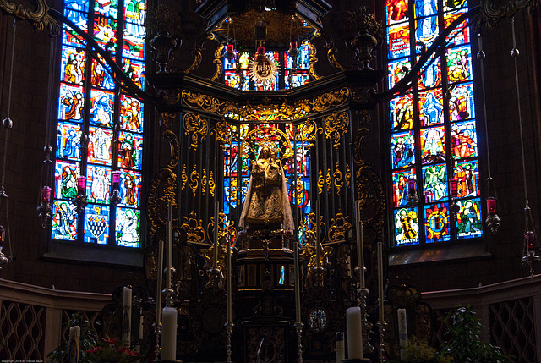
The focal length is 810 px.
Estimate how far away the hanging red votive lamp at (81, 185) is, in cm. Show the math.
Opposite edges: (81, 175), (81, 194)
Physical span ≈ 24.2 cm
Span in pixels = 194 - 175 = 19 px
Distance from the camera = focal length · physical span / span in pixels = 810 · 24.2 / 19 = 1031.7 cm
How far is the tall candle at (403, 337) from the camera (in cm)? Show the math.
Opposite edges: (401, 308), (404, 360)
Physical span ≈ 39.5 cm
Span in pixels = √((404 - 401)² + (360 - 308)²) = 52 px
Distance from the camera = focal length · physical span / span in pixels = 810 · 39.5 / 52 = 615.3 cm
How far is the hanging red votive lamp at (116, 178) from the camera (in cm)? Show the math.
Opposite edges: (117, 170), (116, 188)
Physical span ≈ 23.2 cm
Span in pixels = √((117 - 116)² + (188 - 170)²) = 18 px
Distance from the camera = focal length · physical span / span in pixels = 810 · 23.2 / 18 = 1044.0 cm
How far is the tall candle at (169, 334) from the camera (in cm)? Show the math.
Opposite edges: (170, 307), (168, 361)
Physical span ≈ 34.3 cm
Span in pixels = √((170 - 168)² + (361 - 307)²) = 54 px
Distance from the camera = focal length · physical span / span in pixels = 810 · 34.3 / 54 = 514.5 cm
